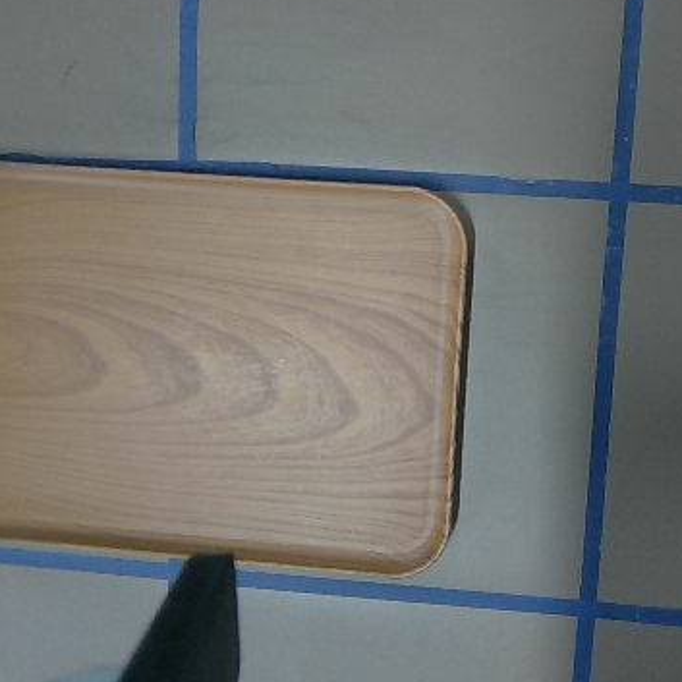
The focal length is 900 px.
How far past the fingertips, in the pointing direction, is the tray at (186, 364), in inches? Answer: 13.9 in
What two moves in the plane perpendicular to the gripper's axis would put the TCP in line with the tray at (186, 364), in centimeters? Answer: left 15.8 cm, down 4.7 cm
